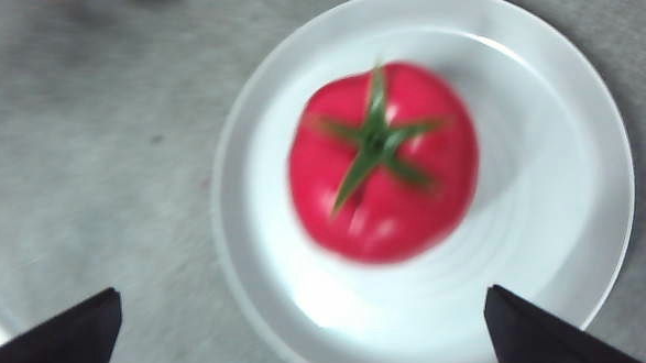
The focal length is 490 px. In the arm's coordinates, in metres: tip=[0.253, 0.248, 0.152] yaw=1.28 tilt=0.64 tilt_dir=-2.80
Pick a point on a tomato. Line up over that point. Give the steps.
Tomato: pixel (383, 156)
Spot straight below the gripper: (404, 278)
Offset right in the picture ≈ 0.006 m (measured parallel to the ground, though from here the point appears left of the landing spot)
Offset up in the picture ≈ 0.046 m
Picture right, in the arm's axes = (cos(yaw), sin(yaw)) = (cos(1.28), sin(1.28)) = (0.287, 0.958)
Picture up, in the arm's axes = (-sin(yaw), cos(yaw)) = (-0.958, 0.287)
Move = offset right × picture right + offset up × picture up = 0.006 × (0.287, 0.958) + 0.046 × (-0.958, 0.287) = (-0.042, 0.019) m
Goal = tip + move = (0.253, 0.248) + (-0.042, 0.019) = (0.211, 0.267) m
Distance to move = √((-0.042)² + 0.019²) = 0.046 m
Lined up before moving (within 0.02 m)? 0.046 ≥ 0.02, so no
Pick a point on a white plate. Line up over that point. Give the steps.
White plate: pixel (395, 336)
Spot straight below the gripper: (404, 278)
Offset right in the picture ≈ -0.005 m
Offset up in the picture ≈ -0.026 m
Picture right, in the arm's axes = (cos(yaw), sin(yaw)) = (cos(1.28), sin(1.28)) = (0.287, 0.958)
Picture up, in the arm's axes = (-sin(yaw), cos(yaw)) = (-0.958, 0.287)
Move = offset right × picture right + offset up × picture up = -0.005 × (0.287, 0.958) + (-0.026) × (-0.958, 0.287) = (0.023, -0.012) m
Goal = tip + move = (0.253, 0.248) + (0.023, -0.012) = (0.276, 0.236) m
Distance to move = √(0.023² + (-0.012)²) = 0.026 m
Lined up before moving (within 0.02 m)? 0.026 ≥ 0.02, so no
